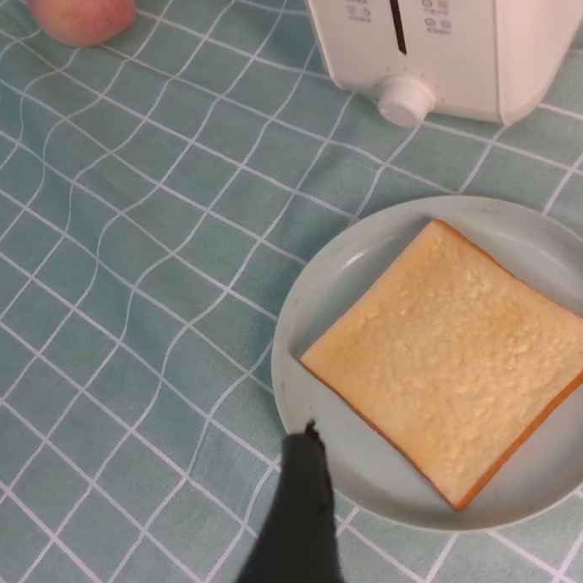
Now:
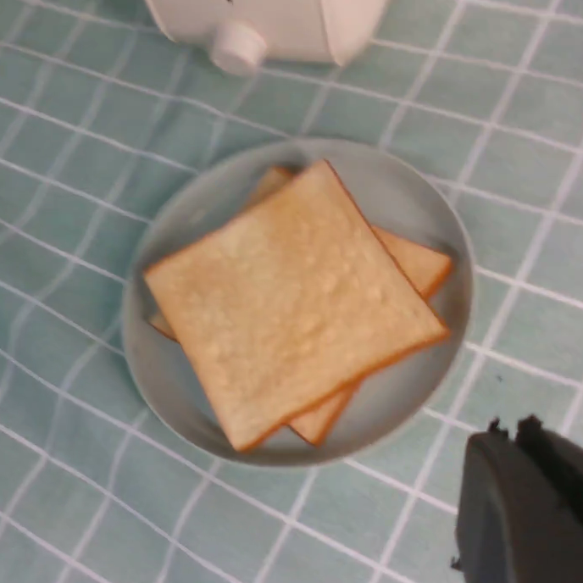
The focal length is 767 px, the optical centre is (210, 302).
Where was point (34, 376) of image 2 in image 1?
[181, 398]
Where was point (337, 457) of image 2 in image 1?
[480, 526]
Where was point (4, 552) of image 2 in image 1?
[139, 564]
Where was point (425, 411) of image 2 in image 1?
[577, 492]
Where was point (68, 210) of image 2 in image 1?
[225, 243]
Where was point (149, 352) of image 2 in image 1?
[294, 389]
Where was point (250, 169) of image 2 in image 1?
[410, 223]
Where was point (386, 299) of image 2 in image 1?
[544, 371]
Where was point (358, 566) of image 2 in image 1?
out of view
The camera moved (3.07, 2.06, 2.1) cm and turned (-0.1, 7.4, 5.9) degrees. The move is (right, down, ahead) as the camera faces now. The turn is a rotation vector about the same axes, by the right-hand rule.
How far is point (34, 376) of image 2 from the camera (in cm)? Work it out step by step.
In image 1: (181, 398)
Lens distortion: small
Without the rotation = (181, 398) rotated by (0.1, -7.4, -5.9) degrees = (91, 405)
Disparity in x = 91 - 34 = 57 px
Pixels from centre = 91 - 210 = -119 px
Depth = (focal length * move right - pixels from centre * move ahead) / disparity = (767 * 3.07 - (-119) * 2.1) / 57 = (2354.69 - (-249.9)) / 57 = 2604.59 / 57 = 45.7 cm
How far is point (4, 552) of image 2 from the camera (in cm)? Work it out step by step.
In image 1: (139, 564)
Lens distortion: small
Without the rotation = (139, 564) rotated by (0.1, -7.4, -5.9) degrees = (66, 578)
Disparity in x = 66 - 4 = 62 px
Pixels from centre = 66 - 210 = -144 px
Depth = (focal length * move right - pixels from centre * move ahead) / disparity = (767 * 3.07 - (-144) * 2.1) / 62 = (2354.69 - (-302.4)) / 62 = 2657.09 / 62 = 42.9 cm
